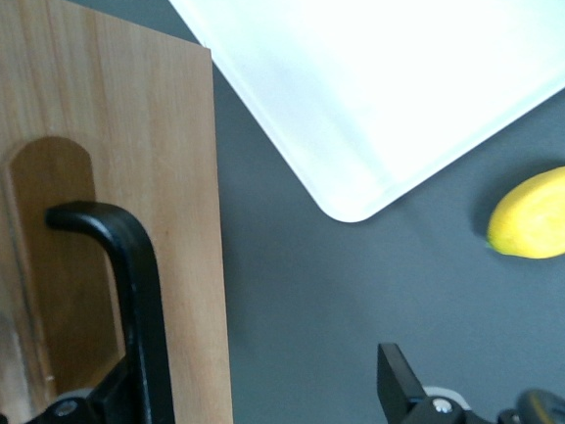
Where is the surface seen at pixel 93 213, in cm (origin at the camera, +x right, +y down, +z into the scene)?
(-5.8, 0.1, 11.6)

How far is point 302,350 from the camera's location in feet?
1.370

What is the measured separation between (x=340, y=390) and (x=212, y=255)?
28.5 cm

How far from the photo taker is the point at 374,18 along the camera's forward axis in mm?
314

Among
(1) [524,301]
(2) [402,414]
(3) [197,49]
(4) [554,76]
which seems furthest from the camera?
(1) [524,301]

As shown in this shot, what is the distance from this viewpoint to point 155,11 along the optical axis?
39.0 centimetres

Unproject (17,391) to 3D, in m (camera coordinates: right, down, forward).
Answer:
(-0.081, 0.055, 0.114)

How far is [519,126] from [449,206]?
81mm

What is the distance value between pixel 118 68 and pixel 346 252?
10.85 inches

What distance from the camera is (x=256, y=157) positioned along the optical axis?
386 millimetres

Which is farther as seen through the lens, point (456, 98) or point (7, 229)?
point (456, 98)

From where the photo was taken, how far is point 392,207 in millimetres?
345

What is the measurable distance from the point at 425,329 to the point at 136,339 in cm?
31.4

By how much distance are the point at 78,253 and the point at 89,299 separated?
0.70 inches

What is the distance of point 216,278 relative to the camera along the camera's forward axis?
21.3 centimetres

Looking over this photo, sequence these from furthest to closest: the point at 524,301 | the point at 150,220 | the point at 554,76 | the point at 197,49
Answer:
the point at 524,301
the point at 554,76
the point at 197,49
the point at 150,220

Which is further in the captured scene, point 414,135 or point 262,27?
point 262,27

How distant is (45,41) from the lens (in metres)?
0.120

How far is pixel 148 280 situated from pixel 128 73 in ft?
0.282

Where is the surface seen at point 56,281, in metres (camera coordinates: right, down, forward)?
(-0.075, 0.023, 0.124)

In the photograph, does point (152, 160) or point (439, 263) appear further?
point (439, 263)

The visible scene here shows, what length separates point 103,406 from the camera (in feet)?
0.343

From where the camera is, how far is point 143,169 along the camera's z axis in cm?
15.9
